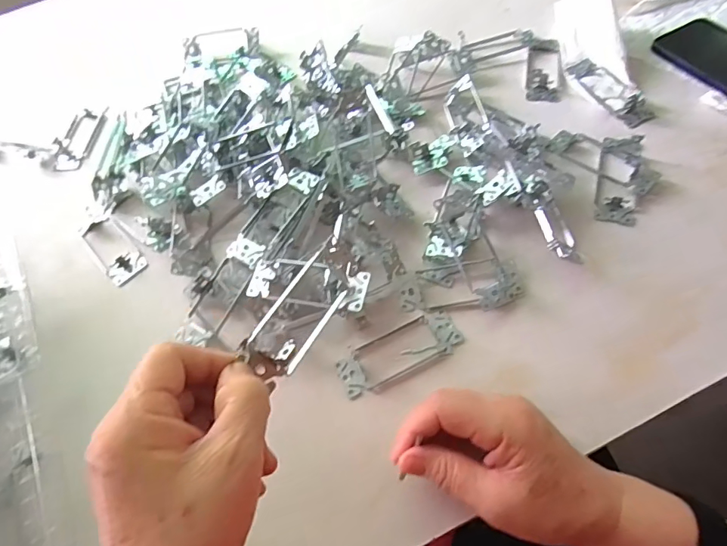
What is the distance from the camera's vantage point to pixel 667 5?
548 mm

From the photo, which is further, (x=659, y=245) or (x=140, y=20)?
(x=140, y=20)

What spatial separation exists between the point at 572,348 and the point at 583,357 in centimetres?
1.1

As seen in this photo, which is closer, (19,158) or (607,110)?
(607,110)

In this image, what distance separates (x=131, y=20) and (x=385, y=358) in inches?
25.09

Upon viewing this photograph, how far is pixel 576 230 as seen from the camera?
42.0 cm

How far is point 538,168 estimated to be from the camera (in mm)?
426

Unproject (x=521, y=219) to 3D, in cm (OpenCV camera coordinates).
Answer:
(14.8, -5.0, 43.0)

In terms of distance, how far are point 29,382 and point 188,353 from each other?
223mm

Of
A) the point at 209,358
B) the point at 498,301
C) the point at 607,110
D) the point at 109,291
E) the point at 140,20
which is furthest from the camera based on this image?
the point at 140,20

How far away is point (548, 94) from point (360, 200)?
254 mm

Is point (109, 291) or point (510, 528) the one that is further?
point (109, 291)

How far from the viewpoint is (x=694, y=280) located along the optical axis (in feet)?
1.34

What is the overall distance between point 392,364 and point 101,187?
36.7 cm

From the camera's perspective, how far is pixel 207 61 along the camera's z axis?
1.910 feet

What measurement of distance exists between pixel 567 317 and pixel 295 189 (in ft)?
0.89

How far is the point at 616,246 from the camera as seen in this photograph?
41.2 cm

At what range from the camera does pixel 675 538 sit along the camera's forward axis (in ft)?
0.86

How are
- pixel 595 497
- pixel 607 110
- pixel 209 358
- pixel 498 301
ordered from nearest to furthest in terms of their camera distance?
pixel 209 358 → pixel 595 497 → pixel 498 301 → pixel 607 110

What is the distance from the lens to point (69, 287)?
429mm

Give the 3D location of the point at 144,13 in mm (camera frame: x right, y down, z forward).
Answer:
(-326, -385, 684)

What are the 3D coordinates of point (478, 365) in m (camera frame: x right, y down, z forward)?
(0.094, 0.075, 0.373)

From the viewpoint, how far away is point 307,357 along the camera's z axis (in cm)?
38.8
